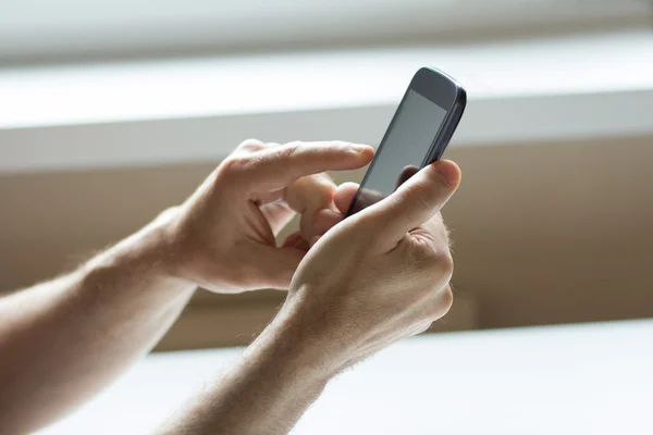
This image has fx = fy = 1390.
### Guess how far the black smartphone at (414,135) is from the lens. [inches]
approximately 33.9 inches

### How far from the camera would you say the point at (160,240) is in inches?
approximately 39.4 inches

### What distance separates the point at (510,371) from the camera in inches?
approximately 41.5 inches

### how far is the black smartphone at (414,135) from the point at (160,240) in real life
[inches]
approximately 9.1 inches

